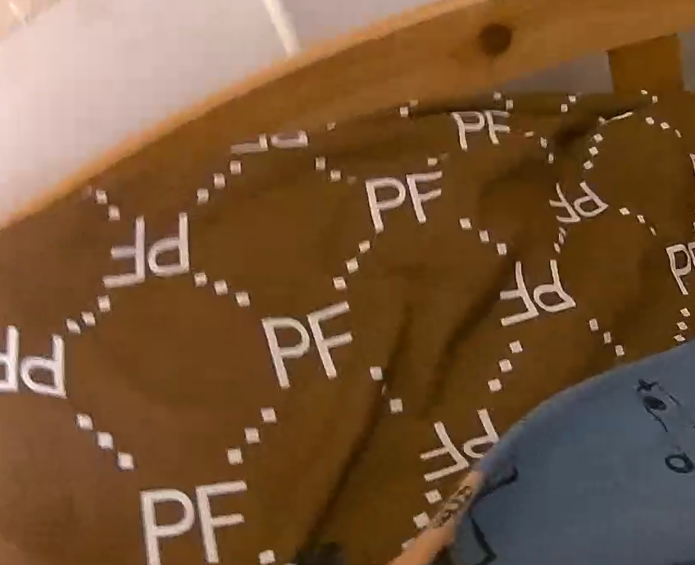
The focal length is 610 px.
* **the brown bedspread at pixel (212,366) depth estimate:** 203 mm
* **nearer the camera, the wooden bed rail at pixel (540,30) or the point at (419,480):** the point at (419,480)
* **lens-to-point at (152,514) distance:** 164 mm
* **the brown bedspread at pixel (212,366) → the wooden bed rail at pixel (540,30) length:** 260 mm
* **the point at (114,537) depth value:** 153 mm
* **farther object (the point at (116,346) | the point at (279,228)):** the point at (279,228)
